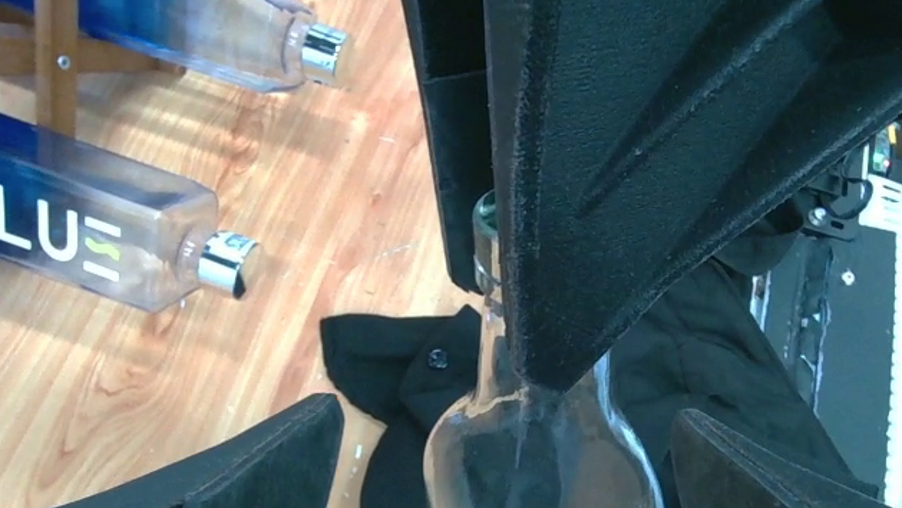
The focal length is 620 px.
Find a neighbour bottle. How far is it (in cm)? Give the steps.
Location: (240, 33)
Endpoints: (103, 39), (347, 39)
Span in the image = 347 - 103 = 244 px
Real span ~ 14.9 cm
Depth = focal length * real span / span in the image = 620 * 14.9 / 244 = 37.9 cm
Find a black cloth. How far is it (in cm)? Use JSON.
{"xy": [691, 359], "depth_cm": 38.7}
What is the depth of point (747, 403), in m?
0.388
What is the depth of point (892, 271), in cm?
46.4
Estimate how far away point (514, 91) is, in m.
0.077
